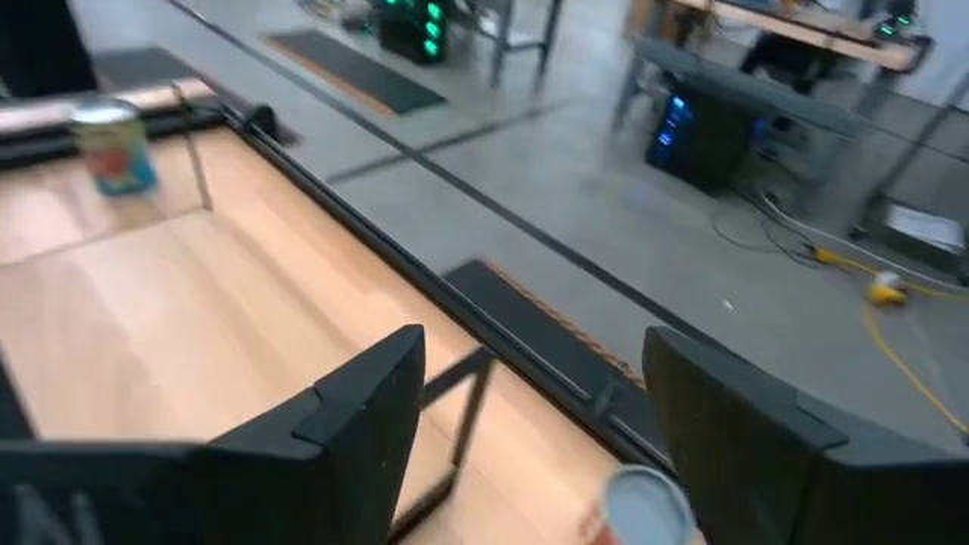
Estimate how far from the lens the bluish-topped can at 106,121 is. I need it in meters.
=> 0.550 m
